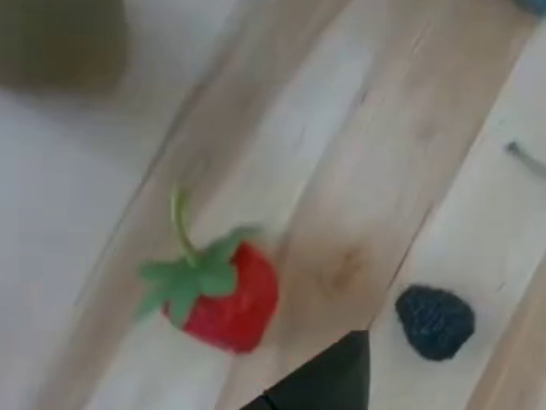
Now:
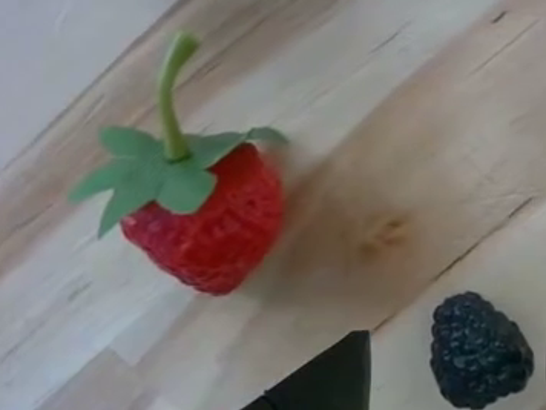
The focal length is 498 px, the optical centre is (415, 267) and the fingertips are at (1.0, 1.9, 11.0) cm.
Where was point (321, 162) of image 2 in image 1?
[284, 235]
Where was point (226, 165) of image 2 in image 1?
[237, 257]
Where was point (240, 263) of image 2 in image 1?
[260, 323]
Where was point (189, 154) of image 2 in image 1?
[205, 261]
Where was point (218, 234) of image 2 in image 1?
[245, 302]
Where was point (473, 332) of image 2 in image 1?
[424, 308]
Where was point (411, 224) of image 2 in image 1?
[361, 253]
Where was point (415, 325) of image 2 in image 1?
[391, 319]
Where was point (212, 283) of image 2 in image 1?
[245, 342]
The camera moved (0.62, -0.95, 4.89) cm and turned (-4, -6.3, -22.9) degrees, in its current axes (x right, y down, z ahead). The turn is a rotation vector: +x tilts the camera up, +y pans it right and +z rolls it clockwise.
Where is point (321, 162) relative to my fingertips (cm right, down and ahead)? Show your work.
Same point in image 1: (284, 235)
Lens distortion: small
Corrected for the turn = (284, 235) rotated by (4, 6.3, 22.9) degrees = (368, 164)
Disparity in x = 368 - 321 = 47 px
Pixels from centre = 368 - 415 = -47 px
Depth = (focal length * move right - pixels from centre * move ahead) / disparity = (498 * 0.62 - (-47) * 4.89) / 47 = (308.76 - (-229.83)) / 47 = 538.59 / 47 = 11.5 cm
Right of the camera = (x - centre x) * depth / focal length = (321 - 415) * 11.5 / 498 = -2.2 cm
Down from the camera = (y - centre y) * depth / focal length = (162 - 267) * 11.5 / 498 = -2.4 cm
Offset = (right, down, depth) - fingertips = (-2.2, -2.4, 11.5) - (1.0, 1.9, 11.0) = (-3.2, -4.3, 0.5) cm
Between the fingers? no
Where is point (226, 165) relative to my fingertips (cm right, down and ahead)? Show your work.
Same point in image 1: (237, 257)
Lens distortion: small
Corrected for the turn = (237, 257) rotated by (4, 6.3, 22.9) degrees = (318, 167)
Disparity in x = 318 - 226 = 92 px
Pixels from centre = 318 - 415 = -97 px
Depth = (focal length * move right - pixels from centre * move ahead) / disparity = (498 * 0.62 - (-97) * 4.89) / 92 = (308.76 - (-474.33)) / 92 = 783.09 / 92 = 8.5 cm
Right of the camera = (x - centre x) * depth / focal length = (226 - 415) * 8.5 / 498 = -3.2 cm
Down from the camera = (y - centre y) * depth / focal length = (165 - 267) * 8.5 / 498 = -1.7 cm
Offset = (right, down, depth) - fingertips = (-3.2, -1.7, 8.5) - (1.0, 1.9, 11.0) = (-4.2, -3.6, -2.5) cm
Between the fingers? no
